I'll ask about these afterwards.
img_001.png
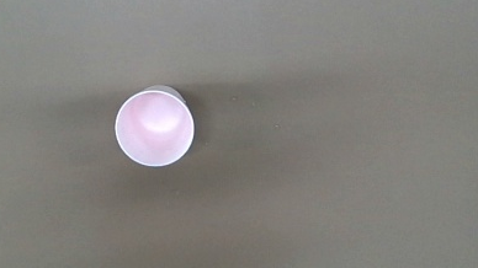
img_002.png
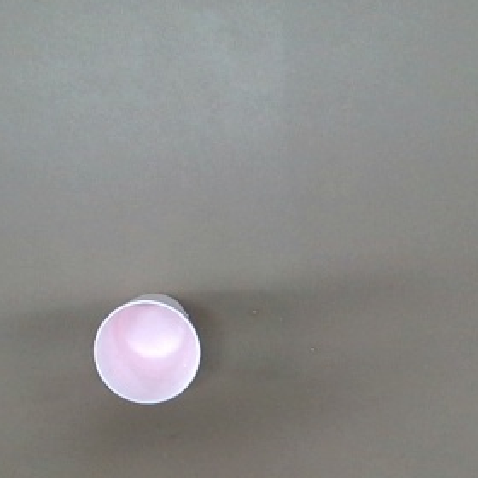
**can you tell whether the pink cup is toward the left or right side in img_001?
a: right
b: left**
b

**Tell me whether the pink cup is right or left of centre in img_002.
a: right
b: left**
b

